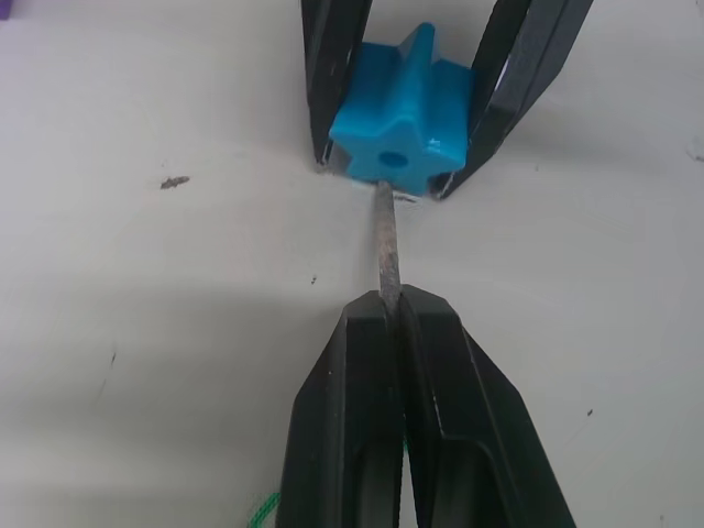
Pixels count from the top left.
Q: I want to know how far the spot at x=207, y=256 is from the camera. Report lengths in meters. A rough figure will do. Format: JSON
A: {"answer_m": 0.11}
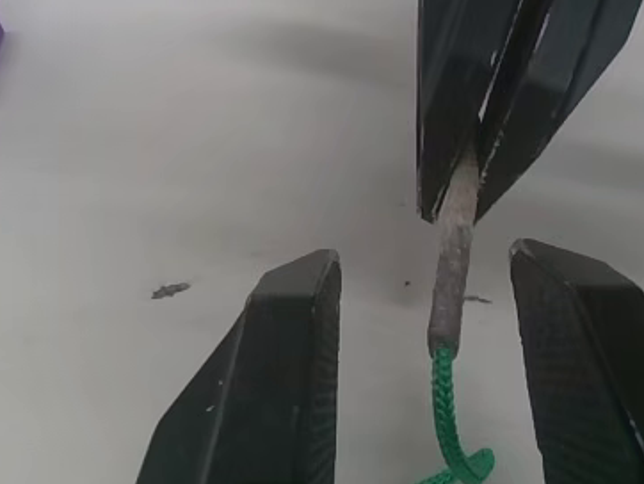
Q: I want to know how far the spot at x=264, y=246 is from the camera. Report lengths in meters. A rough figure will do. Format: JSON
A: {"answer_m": 0.15}
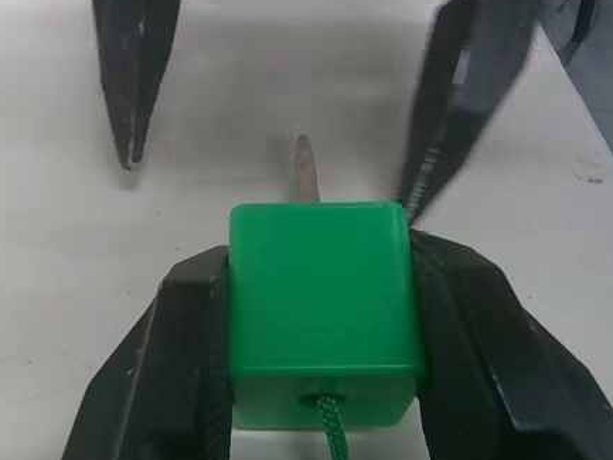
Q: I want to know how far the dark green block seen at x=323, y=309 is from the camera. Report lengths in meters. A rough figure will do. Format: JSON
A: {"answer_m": 0.08}
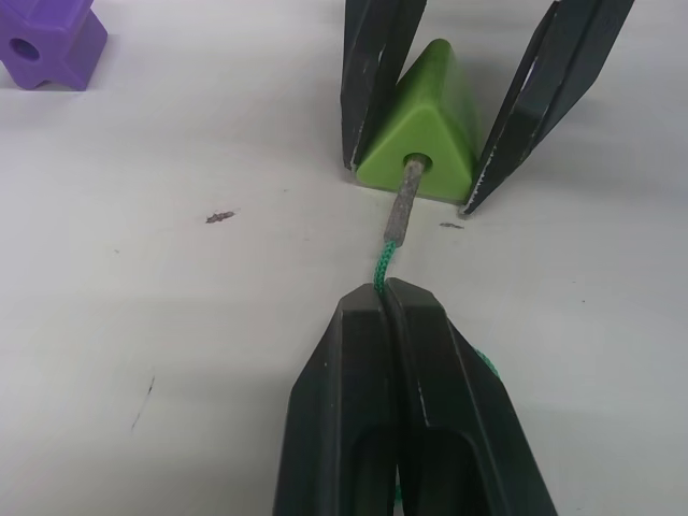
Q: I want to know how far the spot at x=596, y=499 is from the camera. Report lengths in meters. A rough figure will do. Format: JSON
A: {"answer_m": 0.08}
